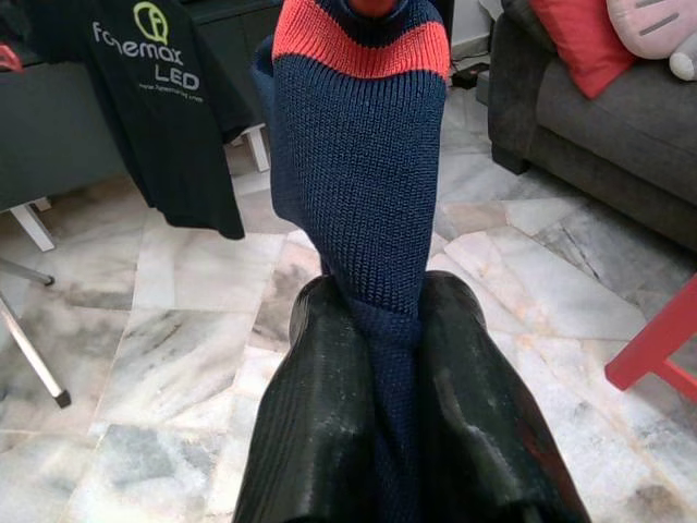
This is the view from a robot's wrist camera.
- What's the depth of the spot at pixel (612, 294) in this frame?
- 1.018 metres.
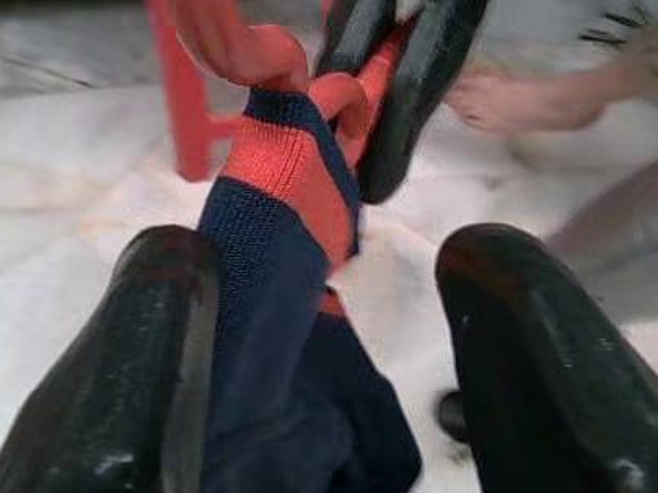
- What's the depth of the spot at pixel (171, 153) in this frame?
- 1.005 metres.
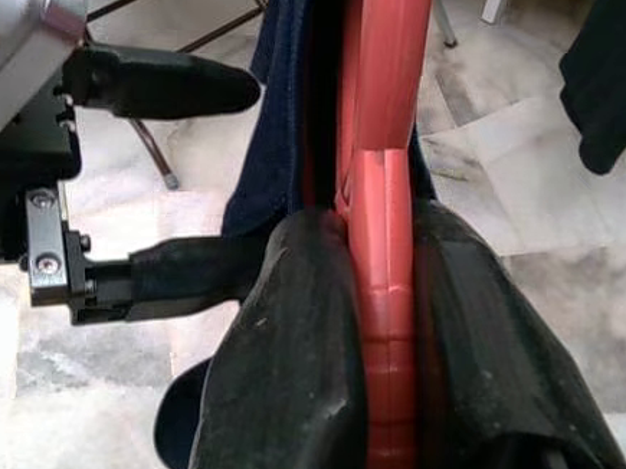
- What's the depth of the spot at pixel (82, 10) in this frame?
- 0.110 metres.
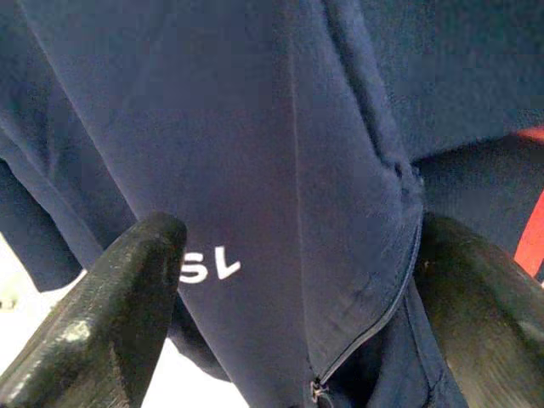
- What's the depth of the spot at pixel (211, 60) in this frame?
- 0.096 metres.
